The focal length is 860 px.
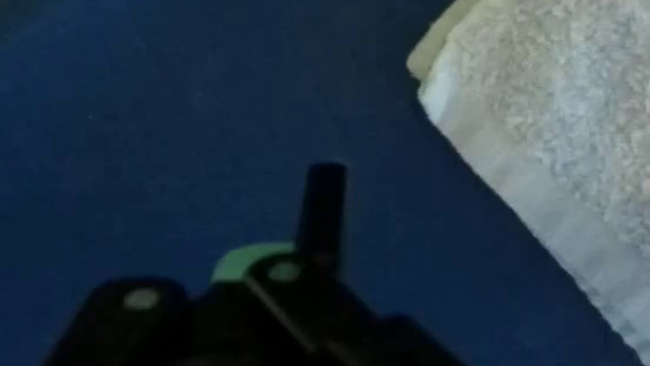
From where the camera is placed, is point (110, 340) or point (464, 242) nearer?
point (110, 340)

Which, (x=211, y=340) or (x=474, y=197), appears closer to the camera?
(x=211, y=340)

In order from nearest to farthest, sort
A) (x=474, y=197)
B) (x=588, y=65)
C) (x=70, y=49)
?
(x=588, y=65), (x=474, y=197), (x=70, y=49)

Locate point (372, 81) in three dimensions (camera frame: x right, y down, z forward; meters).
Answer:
(0.013, -0.028, 0.234)

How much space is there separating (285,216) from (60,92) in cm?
7.9

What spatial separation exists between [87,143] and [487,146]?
122 mm

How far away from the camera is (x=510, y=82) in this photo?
0.221 m

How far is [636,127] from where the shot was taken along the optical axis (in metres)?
0.215

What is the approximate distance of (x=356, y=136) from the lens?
240 mm

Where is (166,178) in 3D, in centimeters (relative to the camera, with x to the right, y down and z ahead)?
(-4.7, -0.2, 26.3)

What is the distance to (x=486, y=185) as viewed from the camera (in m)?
0.233

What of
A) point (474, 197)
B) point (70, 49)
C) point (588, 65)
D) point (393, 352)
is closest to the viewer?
point (393, 352)

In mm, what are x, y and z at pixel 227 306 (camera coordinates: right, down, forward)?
(-13, 17, 122)

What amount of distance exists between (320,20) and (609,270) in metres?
0.102

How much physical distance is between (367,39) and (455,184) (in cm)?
4.7

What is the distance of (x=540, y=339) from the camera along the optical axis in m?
0.242

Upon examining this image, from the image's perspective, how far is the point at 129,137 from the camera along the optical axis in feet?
0.860

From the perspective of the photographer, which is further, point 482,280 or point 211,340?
point 482,280

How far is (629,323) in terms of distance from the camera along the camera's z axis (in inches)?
9.13

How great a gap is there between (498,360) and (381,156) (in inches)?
2.63

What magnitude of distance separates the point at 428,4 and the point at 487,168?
0.154ft

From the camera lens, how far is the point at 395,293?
251 mm

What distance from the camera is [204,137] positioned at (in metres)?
0.254
